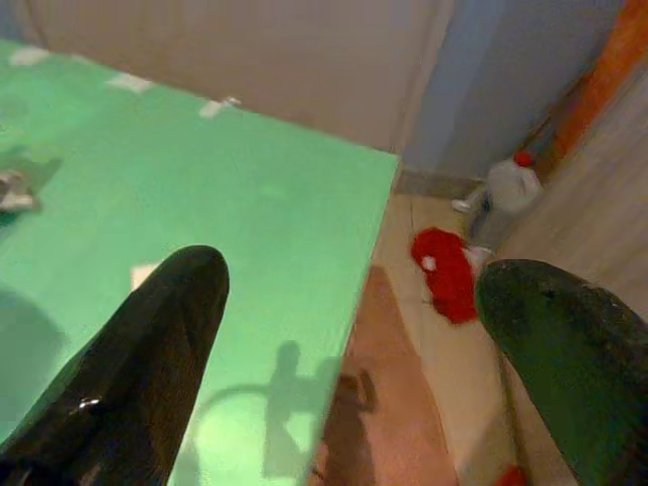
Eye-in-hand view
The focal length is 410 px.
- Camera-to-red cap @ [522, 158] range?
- 91.9cm
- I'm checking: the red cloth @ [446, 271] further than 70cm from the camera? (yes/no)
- Yes
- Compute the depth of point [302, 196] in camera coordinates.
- 42.6cm
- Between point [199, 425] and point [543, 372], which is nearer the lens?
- Point [543, 372]
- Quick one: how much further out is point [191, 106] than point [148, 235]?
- 13.6cm
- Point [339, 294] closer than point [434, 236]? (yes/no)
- Yes
